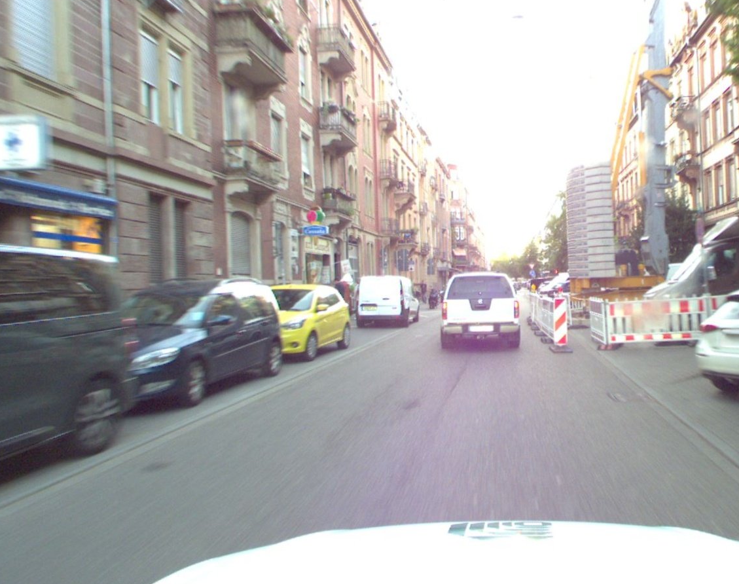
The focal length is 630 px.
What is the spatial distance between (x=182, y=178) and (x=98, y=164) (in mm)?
2843

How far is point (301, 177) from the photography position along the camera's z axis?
991 inches

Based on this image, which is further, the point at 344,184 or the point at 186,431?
the point at 344,184

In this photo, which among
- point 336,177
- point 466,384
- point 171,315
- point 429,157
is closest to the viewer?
point 466,384

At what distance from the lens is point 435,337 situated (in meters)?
18.0

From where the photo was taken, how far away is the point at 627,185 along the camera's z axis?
60557mm

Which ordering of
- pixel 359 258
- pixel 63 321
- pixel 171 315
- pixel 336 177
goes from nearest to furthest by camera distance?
1. pixel 63 321
2. pixel 171 315
3. pixel 336 177
4. pixel 359 258

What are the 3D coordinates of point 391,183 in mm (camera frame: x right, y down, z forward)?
(1791, -6852, 40967)

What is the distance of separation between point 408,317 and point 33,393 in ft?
56.2

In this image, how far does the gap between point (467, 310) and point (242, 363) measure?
5.47 m

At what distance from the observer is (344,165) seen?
31232 millimetres

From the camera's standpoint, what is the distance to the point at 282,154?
23.5 m

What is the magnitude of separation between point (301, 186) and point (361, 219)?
30.8 feet

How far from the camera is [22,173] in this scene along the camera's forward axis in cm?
1140

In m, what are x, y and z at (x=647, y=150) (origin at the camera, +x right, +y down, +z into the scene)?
(10.68, -5.31, 22.52)

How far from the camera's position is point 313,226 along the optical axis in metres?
24.5

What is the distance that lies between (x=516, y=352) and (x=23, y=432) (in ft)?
32.4

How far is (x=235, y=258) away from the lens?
1987 centimetres

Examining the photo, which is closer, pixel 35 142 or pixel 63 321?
pixel 63 321

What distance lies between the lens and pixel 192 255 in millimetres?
16683

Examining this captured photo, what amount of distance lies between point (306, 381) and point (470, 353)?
4.57 m

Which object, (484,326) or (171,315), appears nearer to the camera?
(171,315)

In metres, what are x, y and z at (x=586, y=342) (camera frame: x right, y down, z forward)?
(5.55, 1.25, 15.31)
